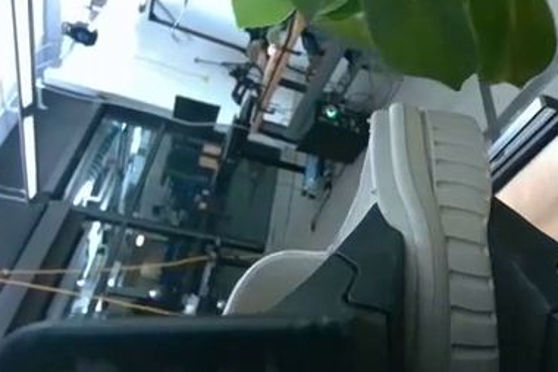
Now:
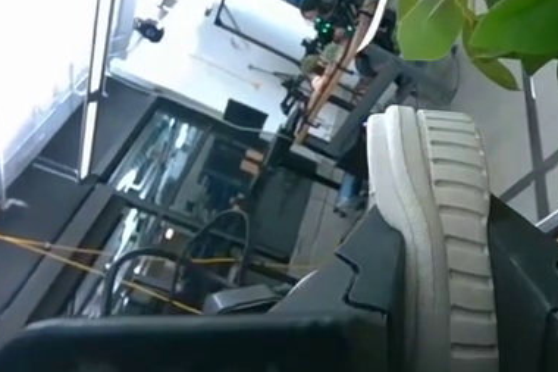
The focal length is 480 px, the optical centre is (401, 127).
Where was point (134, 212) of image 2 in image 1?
[97, 225]
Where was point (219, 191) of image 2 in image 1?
[184, 191]
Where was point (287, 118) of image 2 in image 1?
[240, 107]
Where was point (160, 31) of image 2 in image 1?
[93, 33]
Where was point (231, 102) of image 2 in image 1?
[179, 98]
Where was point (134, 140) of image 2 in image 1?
[84, 151]
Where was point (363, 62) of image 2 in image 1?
[309, 41]
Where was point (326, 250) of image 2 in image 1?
[299, 236]
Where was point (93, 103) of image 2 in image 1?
[28, 118]
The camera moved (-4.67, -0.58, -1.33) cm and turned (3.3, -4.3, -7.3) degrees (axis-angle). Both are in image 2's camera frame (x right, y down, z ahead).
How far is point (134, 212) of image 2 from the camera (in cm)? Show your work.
In image 1: (97, 225)
Lens distortion: small
Without the rotation = (97, 225) rotated by (-3.3, 4.3, 7.3) degrees = (131, 213)
Parallax in x = 131 − 134 = -3 px, too small to triangulate
Depth ≈ 479.9 cm
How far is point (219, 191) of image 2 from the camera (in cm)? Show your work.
In image 1: (184, 191)
Lens distortion: small
Without the rotation = (184, 191) rotated by (-3.3, 4.3, 7.3) degrees = (217, 192)
Parallax in x = 217 − 219 = -2 px, too small to triangulate
Depth ≈ 511.7 cm
